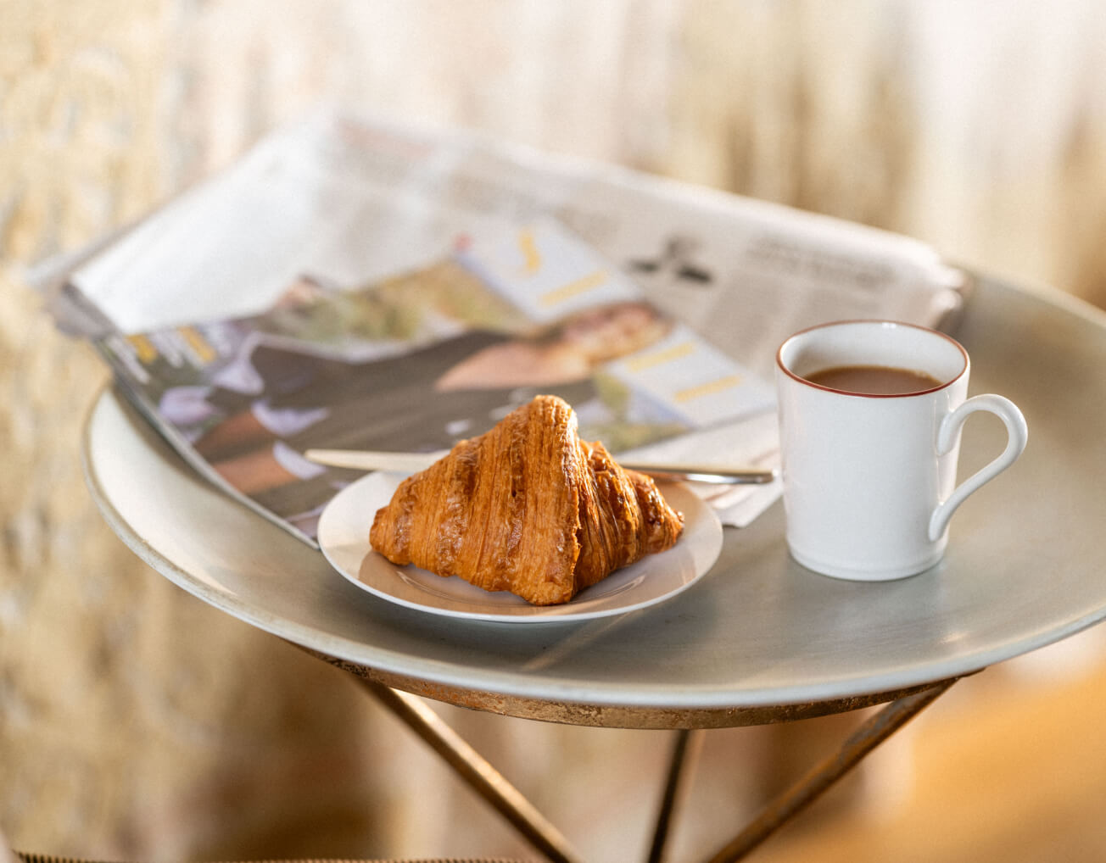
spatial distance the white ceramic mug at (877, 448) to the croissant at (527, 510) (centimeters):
12.8
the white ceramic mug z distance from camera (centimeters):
58.8
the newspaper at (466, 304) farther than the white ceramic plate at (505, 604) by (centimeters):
25.3
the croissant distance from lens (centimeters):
58.5
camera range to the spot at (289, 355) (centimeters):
78.6
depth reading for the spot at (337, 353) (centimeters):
79.4
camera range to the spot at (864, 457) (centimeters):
59.0
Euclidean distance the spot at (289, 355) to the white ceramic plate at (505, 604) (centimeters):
25.2
